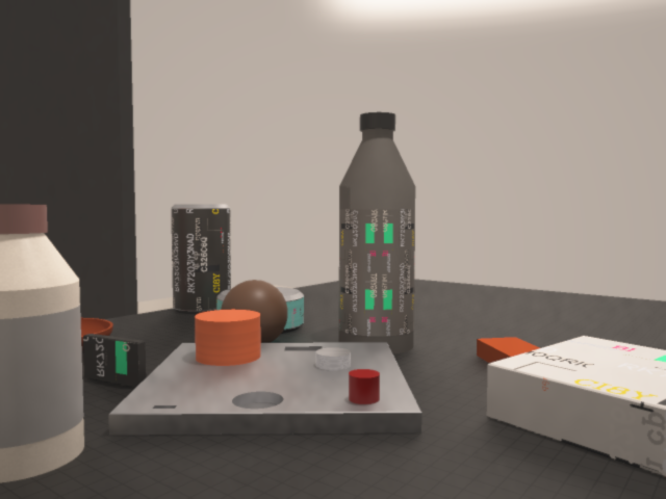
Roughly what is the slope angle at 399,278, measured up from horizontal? 90 deg
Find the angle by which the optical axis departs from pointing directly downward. 86 deg
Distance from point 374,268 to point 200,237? 246 millimeters
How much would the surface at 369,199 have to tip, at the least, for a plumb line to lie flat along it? 0 deg
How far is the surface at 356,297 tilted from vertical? 0 deg
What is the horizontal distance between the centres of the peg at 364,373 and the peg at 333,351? 69 millimeters
